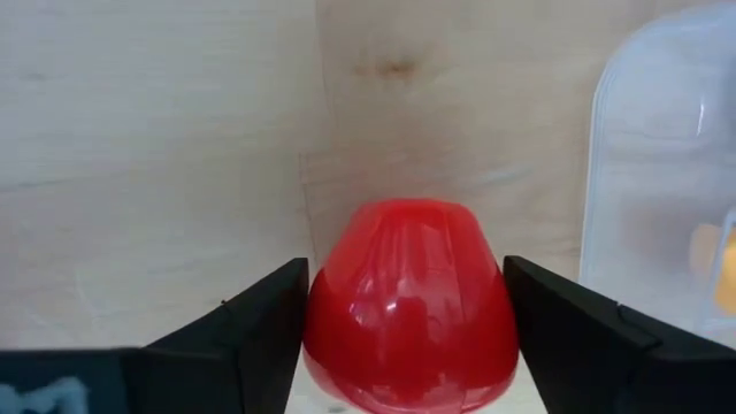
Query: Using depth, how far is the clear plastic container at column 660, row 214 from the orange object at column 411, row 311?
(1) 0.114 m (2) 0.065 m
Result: 1
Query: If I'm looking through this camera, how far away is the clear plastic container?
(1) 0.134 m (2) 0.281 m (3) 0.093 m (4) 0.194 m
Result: 1
